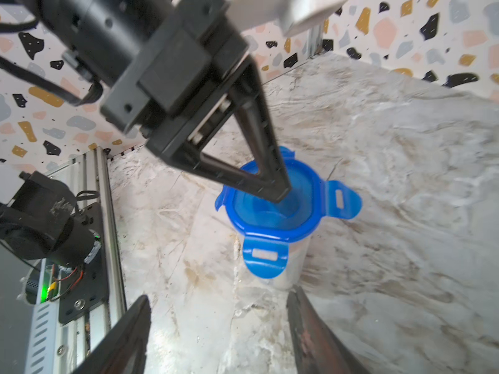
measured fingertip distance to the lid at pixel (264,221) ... 85 mm
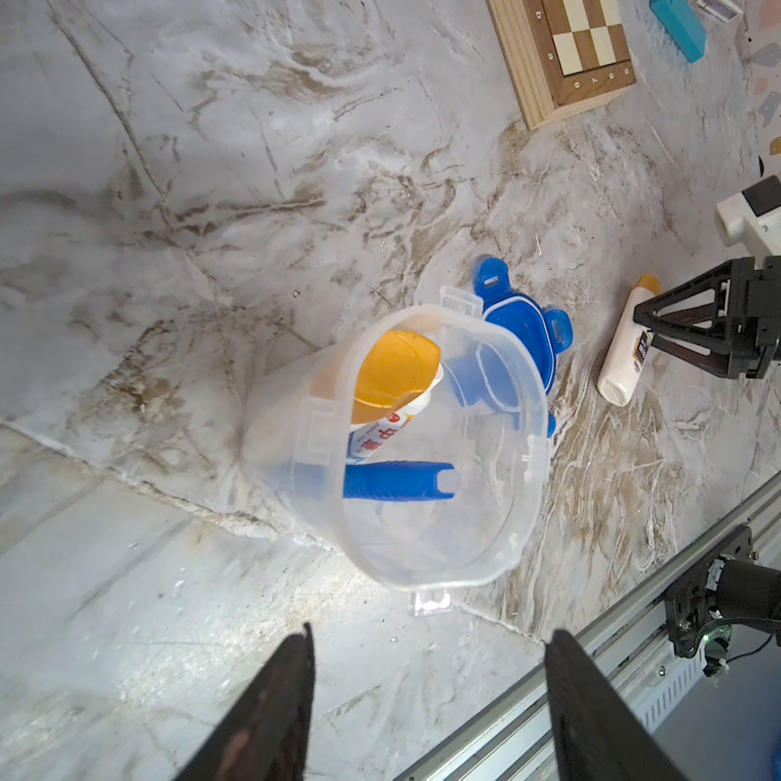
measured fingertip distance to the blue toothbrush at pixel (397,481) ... 77 mm
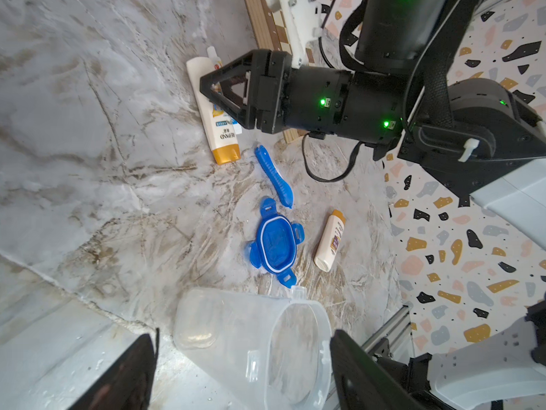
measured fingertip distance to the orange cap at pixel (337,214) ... 409 mm
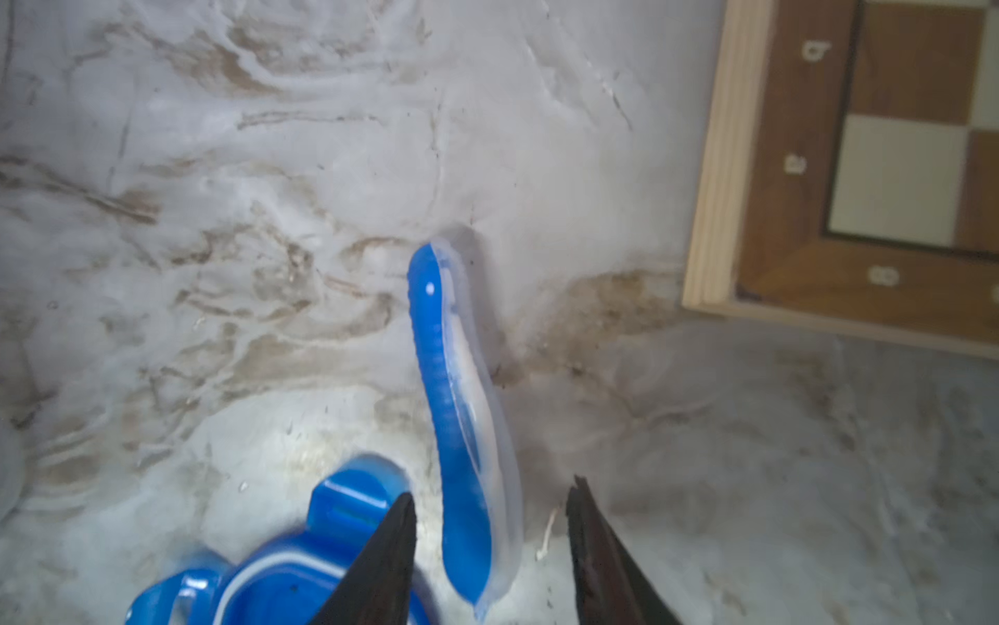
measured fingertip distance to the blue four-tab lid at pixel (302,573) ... 75 mm
